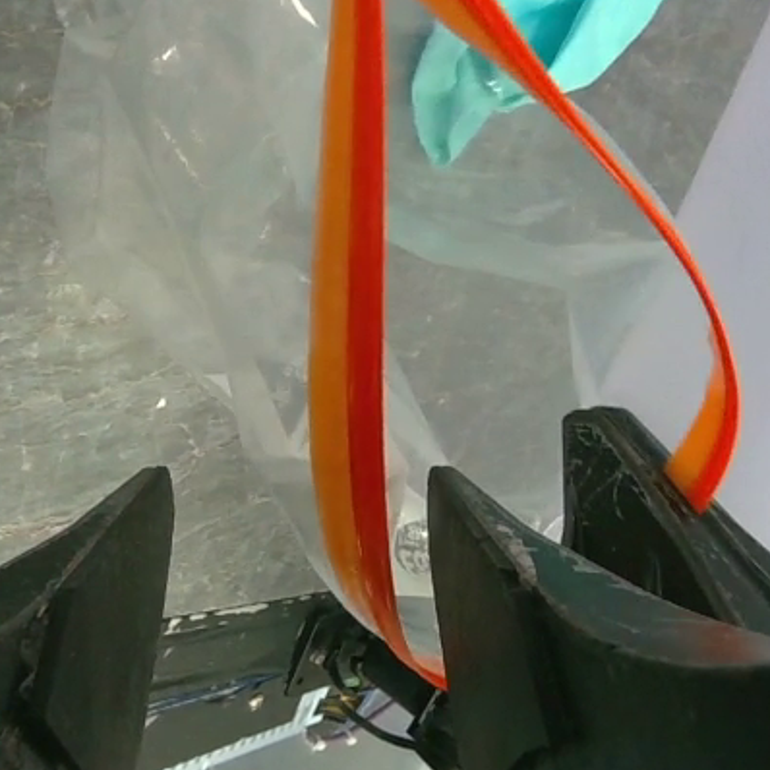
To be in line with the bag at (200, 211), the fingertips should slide 4.2 cm left.
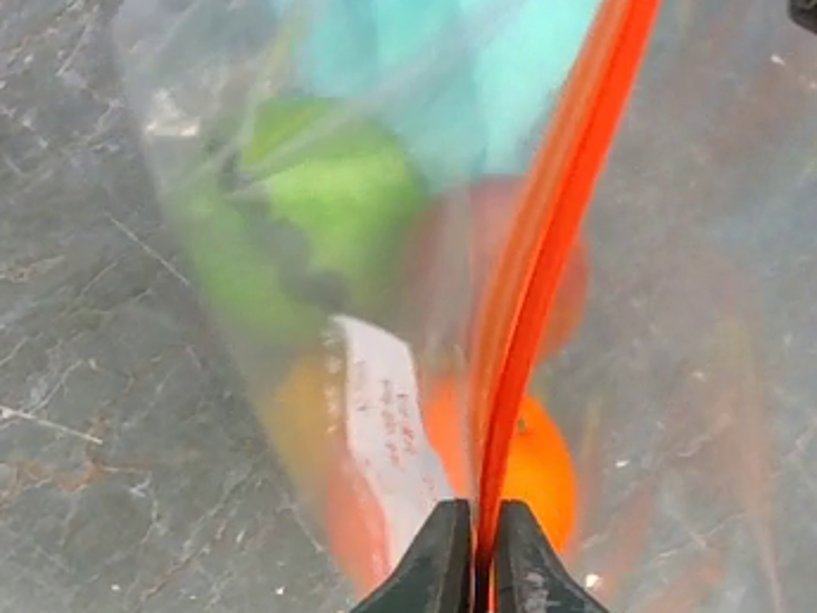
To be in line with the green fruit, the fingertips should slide 7.8 cm left.
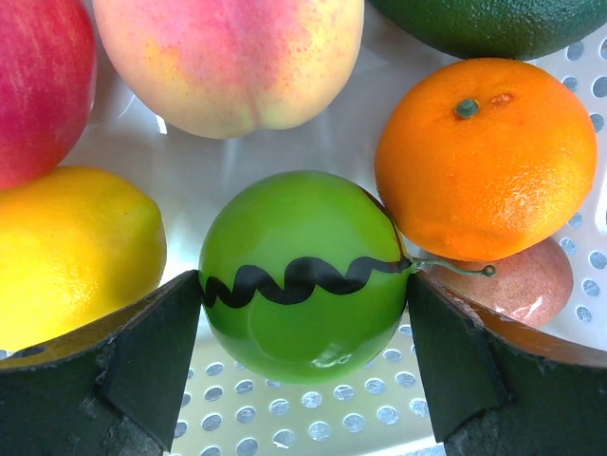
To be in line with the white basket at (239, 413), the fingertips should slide 2.8 cm left.
